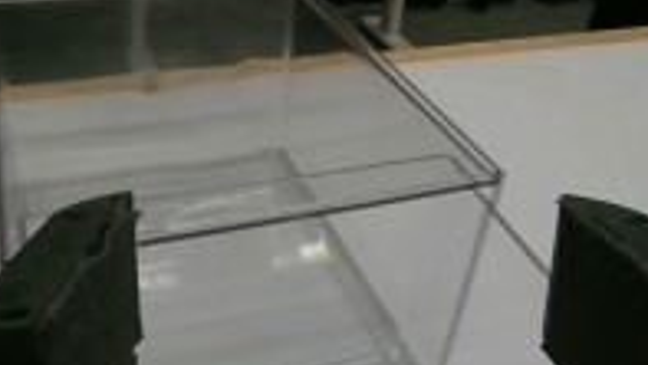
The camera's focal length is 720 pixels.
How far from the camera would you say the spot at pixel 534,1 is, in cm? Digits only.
287.7
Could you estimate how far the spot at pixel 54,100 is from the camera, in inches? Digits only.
14.0
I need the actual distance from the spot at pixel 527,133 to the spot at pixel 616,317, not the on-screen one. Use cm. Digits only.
41.9
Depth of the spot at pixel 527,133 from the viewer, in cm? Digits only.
48.9
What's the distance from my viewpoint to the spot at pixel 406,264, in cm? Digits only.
27.1
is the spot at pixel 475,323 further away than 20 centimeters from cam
yes
